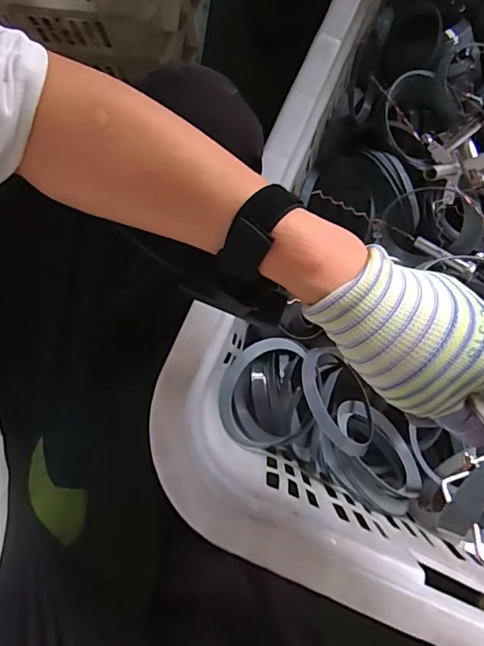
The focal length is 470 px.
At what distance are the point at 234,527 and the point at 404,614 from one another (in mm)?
125

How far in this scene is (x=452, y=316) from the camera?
0.801ft

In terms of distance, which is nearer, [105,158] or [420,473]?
[105,158]

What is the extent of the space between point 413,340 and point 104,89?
220 mm

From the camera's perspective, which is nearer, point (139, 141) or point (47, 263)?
point (139, 141)

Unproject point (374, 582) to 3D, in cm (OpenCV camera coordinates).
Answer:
(9.3, 17.1, 35.3)

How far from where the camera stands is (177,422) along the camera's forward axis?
0.37 meters

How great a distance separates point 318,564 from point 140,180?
0.28 m

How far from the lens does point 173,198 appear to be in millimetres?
262

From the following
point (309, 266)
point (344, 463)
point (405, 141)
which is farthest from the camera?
point (405, 141)

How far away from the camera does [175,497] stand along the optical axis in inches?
14.10

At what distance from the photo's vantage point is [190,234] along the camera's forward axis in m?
0.28

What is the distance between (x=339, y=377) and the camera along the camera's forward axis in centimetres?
55.4

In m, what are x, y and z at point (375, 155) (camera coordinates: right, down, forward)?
(0.161, -0.202, 0.529)

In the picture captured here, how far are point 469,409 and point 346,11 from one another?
34.9 cm

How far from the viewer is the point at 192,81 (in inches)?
12.77

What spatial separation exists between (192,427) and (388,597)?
0.17 meters

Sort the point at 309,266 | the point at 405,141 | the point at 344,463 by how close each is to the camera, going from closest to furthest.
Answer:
the point at 309,266 < the point at 344,463 < the point at 405,141

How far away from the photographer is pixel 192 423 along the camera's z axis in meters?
0.37

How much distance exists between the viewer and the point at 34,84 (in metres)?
0.25

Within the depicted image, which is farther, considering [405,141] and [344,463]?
[405,141]

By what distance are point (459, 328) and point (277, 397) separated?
33.7 cm

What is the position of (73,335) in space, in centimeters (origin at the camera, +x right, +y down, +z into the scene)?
(-16.1, 0.6, 48.2)
